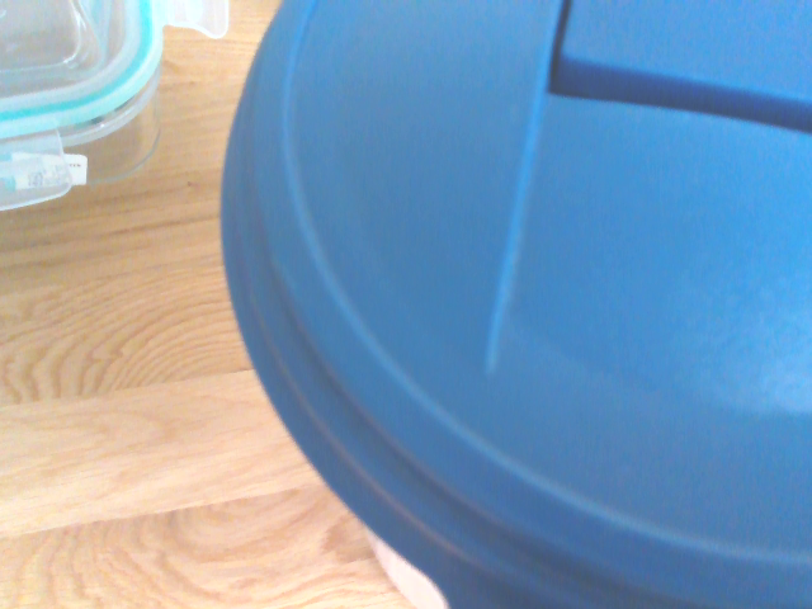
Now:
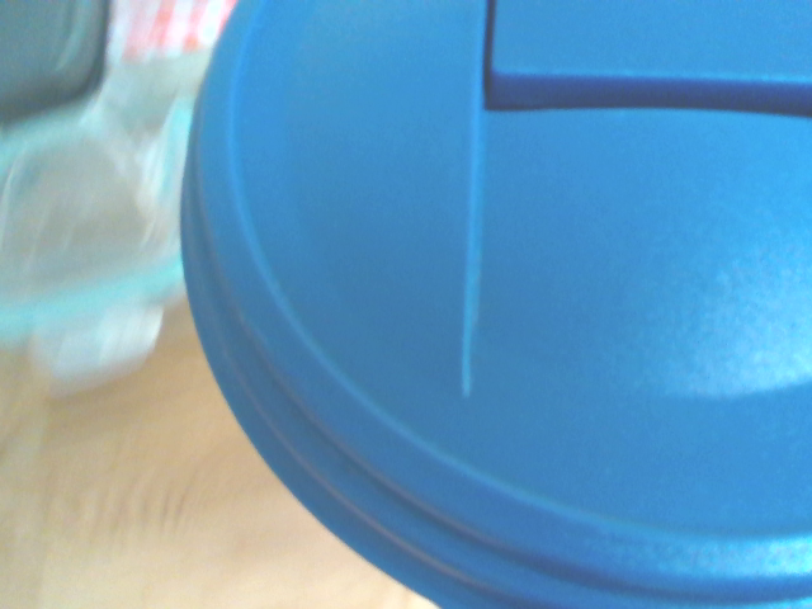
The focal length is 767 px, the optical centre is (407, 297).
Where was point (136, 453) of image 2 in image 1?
[51, 317]
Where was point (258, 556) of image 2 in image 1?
[186, 448]
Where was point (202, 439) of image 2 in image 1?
[131, 309]
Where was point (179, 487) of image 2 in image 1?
[100, 362]
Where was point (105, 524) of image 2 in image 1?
[9, 396]
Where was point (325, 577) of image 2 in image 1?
[262, 479]
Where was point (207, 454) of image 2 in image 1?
[136, 327]
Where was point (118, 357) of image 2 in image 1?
[37, 202]
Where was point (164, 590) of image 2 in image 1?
[73, 477]
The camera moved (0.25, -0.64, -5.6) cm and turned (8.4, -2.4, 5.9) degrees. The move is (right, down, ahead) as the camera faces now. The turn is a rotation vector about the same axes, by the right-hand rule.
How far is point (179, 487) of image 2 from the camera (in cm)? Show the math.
Same point in image 1: (100, 362)
Lens distortion: small
With the camera's turn undone = (100, 362) rotated by (-8.4, 2.4, -5.9) degrees = (143, 506)
Shift in x = 143 - 179 = -36 px
Pixels from centre = 143 - 407 = -264 px
Depth = (focal length × move right - pixels from centre × move ahead) / shift = (767 × 0.25 - (-264) × (-5.6)) / (-36) = (191.75 - 1478.4) / (-36) = -1286.65 / (-36) = 35.7 cm
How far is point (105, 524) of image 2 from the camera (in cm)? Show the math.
Same point in image 1: (9, 396)
Lens distortion: small
With the camera's turn undone = (9, 396) rotated by (-8.4, 2.4, -5.9) degrees = (54, 550)
Shift in x = 54 - 105 = -51 px
Pixels from centre = 54 - 407 = -353 px
Depth = (focal length × move right - pixels from centre × move ahead) / shift = (767 × 0.25 - (-353) × (-5.6)) / (-51) = (191.75 - 1976.8) / (-51) = -1785.05 / (-51) = 35.0 cm
